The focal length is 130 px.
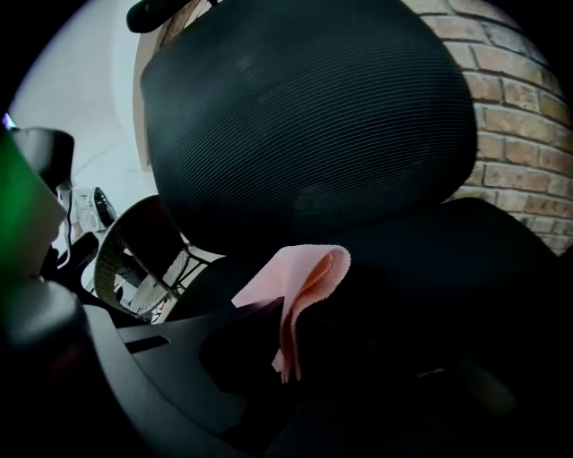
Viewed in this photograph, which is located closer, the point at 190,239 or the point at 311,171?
the point at 311,171

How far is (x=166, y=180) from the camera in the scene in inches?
6.39

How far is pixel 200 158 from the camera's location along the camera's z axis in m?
0.148

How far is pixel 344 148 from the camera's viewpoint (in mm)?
133

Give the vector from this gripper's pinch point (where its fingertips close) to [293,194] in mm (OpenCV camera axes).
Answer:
(13, -98, 66)

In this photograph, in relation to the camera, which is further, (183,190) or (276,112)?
(183,190)

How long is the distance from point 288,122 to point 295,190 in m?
0.081

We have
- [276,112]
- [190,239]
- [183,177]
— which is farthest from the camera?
[190,239]

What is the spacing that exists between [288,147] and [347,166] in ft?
0.239

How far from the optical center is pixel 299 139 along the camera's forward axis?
5.29 inches

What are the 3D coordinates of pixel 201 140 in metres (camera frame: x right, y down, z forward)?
(-0.110, -0.113, 0.136)

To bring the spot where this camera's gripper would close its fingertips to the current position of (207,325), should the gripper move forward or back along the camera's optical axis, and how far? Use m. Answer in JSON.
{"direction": "back", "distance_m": 0.053}

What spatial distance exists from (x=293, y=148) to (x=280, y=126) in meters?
0.028

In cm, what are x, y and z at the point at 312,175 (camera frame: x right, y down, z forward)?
(2.8, -6.5, 15.6)

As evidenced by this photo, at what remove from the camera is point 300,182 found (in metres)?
0.162

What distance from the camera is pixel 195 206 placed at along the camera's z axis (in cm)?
18.6

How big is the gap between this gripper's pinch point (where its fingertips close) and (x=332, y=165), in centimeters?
14.7

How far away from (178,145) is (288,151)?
156mm

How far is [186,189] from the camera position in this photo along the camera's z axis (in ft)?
0.560

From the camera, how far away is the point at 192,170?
0.512ft

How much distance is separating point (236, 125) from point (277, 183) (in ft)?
0.284

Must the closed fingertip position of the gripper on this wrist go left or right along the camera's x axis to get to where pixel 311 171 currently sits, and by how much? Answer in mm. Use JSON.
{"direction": "right", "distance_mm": 34}

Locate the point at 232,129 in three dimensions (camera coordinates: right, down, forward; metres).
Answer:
(-0.066, -0.118, 0.131)

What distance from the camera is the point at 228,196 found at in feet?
0.576

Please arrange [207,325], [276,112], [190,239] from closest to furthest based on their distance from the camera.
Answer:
1. [207,325]
2. [276,112]
3. [190,239]

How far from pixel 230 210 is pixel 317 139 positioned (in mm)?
149

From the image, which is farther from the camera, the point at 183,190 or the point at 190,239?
the point at 190,239
